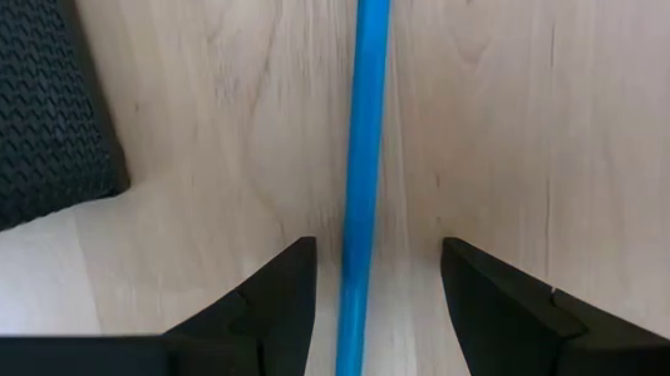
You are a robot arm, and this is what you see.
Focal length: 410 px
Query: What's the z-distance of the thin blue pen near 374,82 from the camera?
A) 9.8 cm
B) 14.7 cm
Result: A
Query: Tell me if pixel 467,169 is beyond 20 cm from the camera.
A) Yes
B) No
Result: B
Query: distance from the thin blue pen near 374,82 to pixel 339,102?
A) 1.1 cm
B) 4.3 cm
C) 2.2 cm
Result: A
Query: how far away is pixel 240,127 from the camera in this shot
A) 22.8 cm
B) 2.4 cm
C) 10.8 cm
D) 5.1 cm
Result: C
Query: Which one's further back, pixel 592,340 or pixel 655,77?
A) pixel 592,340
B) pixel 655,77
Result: B
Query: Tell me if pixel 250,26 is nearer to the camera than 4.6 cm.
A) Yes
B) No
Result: B
